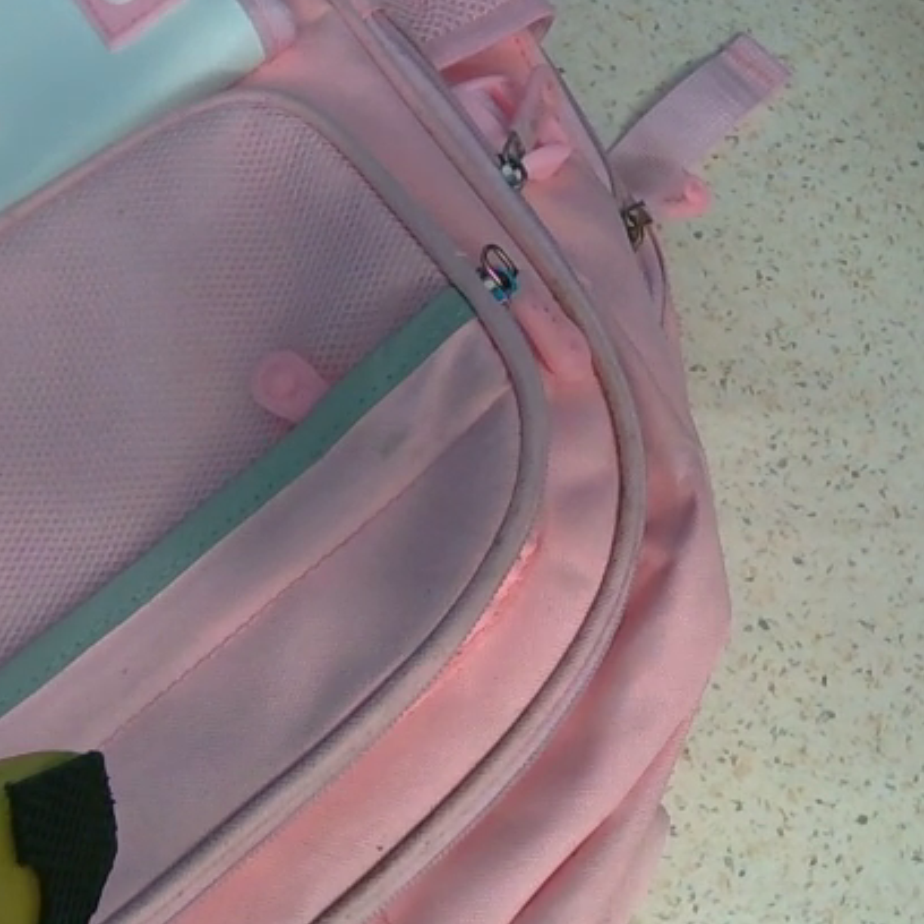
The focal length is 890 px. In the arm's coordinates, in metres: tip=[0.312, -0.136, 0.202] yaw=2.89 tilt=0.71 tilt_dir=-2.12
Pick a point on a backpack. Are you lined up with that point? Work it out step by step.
Backpack: pixel (252, 456)
Spot straight below the gripper: (416, 728)
Gap right in the picture ≈ -0.038 m
Gap up in the picture ≈ 0.061 m
Picture right, in the arm's axes = (cos(yaw), sin(yaw)) = (cos(2.89), sin(2.89)) = (-0.969, 0.249)
Picture up, in the arm's axes = (-sin(yaw), cos(yaw)) = (-0.249, -0.969)
Move = gap right × picture right + gap up × picture up = -0.038 × (-0.969, 0.249) + 0.061 × (-0.249, -0.969) = (0.022, -0.069) m
New position = tip + move = (0.312, -0.136) + (0.022, -0.069) = (0.334, -0.205) m
Distance to move = √(0.022² + (-0.069)²) = 0.072 m
Lined up (within 0.02 m)? 0.072 ≥ 0.02, so no
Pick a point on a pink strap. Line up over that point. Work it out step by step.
Pink strap: pixel (653, 157)
Spot straight below the gripper: (416, 728)
Gap right in the picture ≈ 0.089 m
Gap up in the picture ≈ 0.195 m
Picture right, in the arm's axes = (cos(yaw), sin(yaw)) = (cos(2.89), sin(2.89)) = (-0.969, 0.249)
Picture up, in the arm's axes = (-sin(yaw), cos(yaw)) = (-0.249, -0.969)
Move = gap right × picture right + gap up × picture up = 0.089 × (-0.969, 0.249) + 0.195 × (-0.249, -0.969) = (-0.135, -0.167) m
New position = tip + move = (0.312, -0.136) + (-0.135, -0.167) = (0.177, -0.303) m
Distance to move = √((-0.135)² + (-0.167)²) = 0.215 m
Lined up already (within 0.02 m)? 0.215 ≥ 0.02, so no
